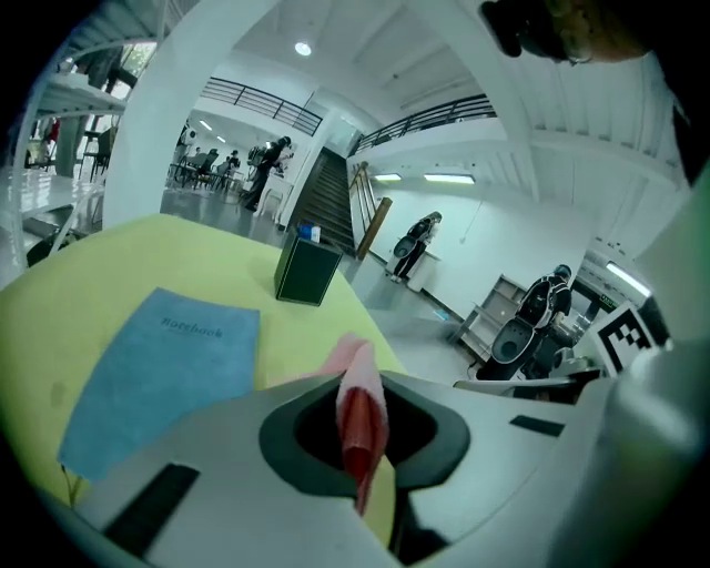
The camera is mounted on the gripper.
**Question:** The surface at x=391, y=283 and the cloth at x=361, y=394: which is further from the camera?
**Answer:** The surface at x=391, y=283

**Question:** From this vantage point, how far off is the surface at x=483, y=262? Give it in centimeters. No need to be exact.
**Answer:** 240 cm

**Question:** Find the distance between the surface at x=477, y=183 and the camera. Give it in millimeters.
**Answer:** 2596 mm

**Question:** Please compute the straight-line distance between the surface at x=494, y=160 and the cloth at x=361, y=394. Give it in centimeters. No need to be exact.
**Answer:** 340 cm

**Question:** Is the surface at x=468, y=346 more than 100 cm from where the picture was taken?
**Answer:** Yes

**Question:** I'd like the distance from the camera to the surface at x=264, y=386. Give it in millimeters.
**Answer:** 140 mm

